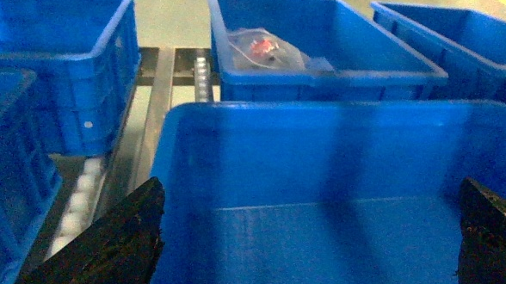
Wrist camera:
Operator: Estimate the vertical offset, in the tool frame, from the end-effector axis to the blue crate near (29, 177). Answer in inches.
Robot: 7.7 inches down
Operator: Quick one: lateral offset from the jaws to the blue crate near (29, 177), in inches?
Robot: 11.8 inches to the left
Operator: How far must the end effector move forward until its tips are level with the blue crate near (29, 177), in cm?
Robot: 23.4 centimeters
